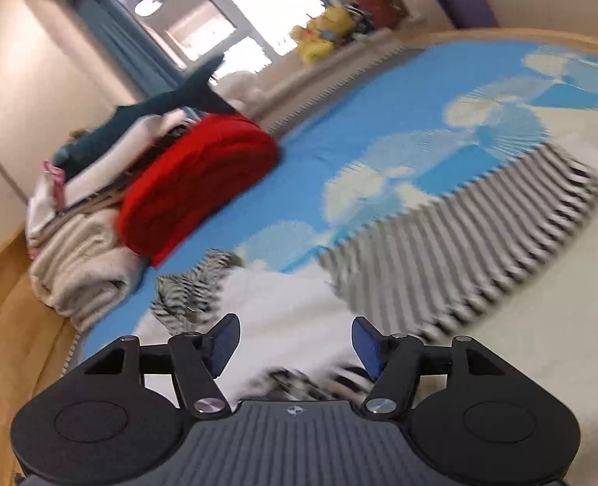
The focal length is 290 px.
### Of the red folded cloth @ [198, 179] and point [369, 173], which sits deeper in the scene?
red folded cloth @ [198, 179]

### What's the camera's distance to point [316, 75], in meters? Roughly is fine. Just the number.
1.13

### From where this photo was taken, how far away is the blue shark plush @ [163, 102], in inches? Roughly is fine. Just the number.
33

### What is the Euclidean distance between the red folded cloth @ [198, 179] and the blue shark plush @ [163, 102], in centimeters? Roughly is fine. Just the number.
36

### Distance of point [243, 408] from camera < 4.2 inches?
yes

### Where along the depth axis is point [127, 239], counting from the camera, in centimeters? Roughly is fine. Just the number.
83

